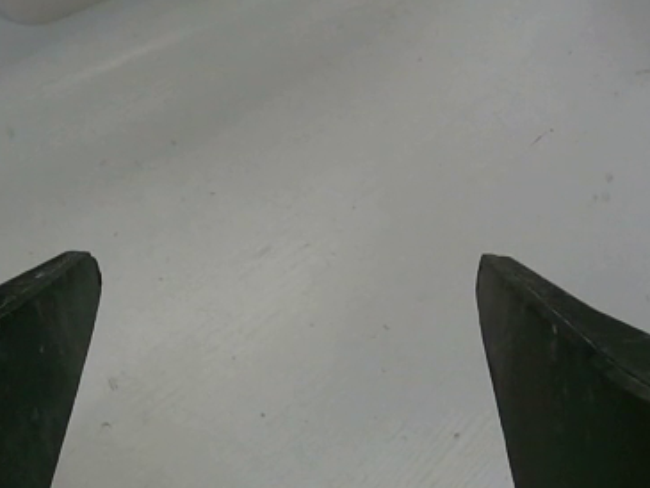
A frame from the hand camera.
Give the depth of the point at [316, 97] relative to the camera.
0.430 metres
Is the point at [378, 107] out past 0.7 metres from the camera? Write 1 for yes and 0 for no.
0
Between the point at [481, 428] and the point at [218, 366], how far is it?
0.141 metres
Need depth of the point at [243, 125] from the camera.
0.410 metres
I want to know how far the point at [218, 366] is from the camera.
0.355 metres
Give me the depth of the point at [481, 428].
0.374 metres
